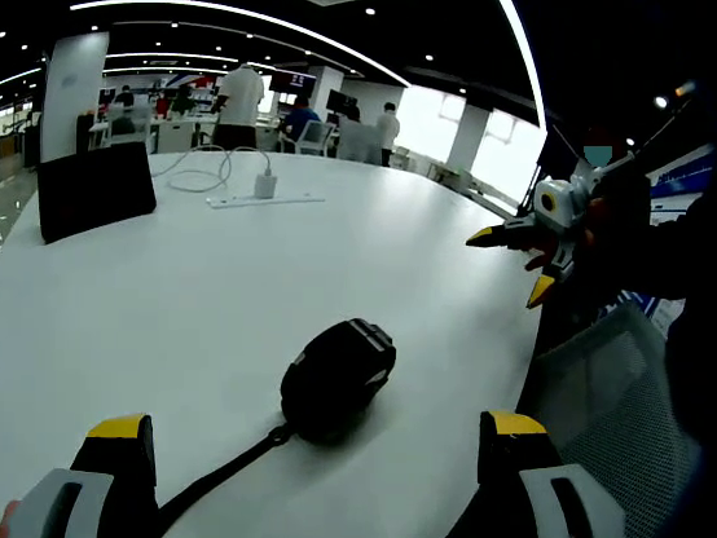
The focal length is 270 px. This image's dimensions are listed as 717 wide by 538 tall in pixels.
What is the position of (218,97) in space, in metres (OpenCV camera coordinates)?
(-1.476, -1.935, 2.326)

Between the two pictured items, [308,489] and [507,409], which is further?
[507,409]

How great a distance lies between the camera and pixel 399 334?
1.076ft

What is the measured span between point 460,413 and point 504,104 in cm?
625.3

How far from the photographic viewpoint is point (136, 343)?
0.614 feet

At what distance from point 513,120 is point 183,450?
6275 millimetres

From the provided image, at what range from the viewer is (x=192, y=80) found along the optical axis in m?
4.534

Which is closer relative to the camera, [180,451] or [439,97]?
[180,451]

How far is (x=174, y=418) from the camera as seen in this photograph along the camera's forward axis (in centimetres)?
15.1

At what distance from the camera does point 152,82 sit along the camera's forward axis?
3791 millimetres

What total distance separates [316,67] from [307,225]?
7.162 m

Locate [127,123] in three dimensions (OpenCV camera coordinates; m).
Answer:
(-2.147, -1.470, 1.665)

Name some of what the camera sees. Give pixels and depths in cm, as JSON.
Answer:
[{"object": "tape measure", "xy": [338, 375], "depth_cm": 16.1}]

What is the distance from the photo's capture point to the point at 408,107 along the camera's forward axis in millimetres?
5785

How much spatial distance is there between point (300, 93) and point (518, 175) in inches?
166.29

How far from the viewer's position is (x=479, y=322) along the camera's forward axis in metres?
0.412

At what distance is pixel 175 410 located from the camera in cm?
15.7

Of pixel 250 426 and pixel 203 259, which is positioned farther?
pixel 203 259
